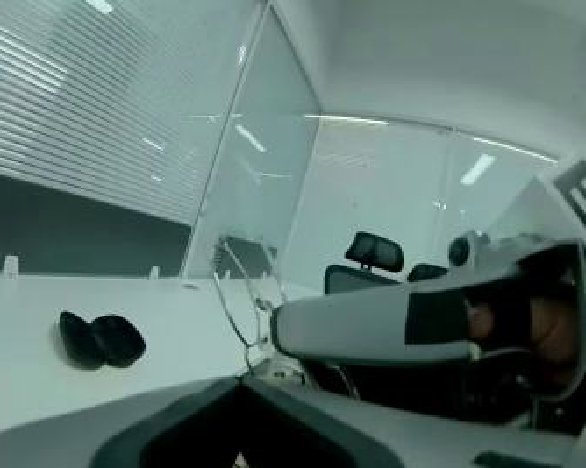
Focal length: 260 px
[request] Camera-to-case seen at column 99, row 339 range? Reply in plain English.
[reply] The distance between the lens and the case seen at column 99, row 339 is 34.3 centimetres.
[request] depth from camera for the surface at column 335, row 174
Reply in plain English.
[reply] The distance between the lens and the surface at column 335, row 174 is 225.4 centimetres.
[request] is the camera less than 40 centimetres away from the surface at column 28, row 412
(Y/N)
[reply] Y
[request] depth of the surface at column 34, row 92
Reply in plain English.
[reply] The surface at column 34, row 92 has a depth from the camera of 41.5 centimetres.
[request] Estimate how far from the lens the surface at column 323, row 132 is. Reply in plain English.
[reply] From where the picture was taken, the surface at column 323, row 132 is about 234.8 centimetres away.
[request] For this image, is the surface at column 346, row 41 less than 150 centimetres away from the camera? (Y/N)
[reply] N
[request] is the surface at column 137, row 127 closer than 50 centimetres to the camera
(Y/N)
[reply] N
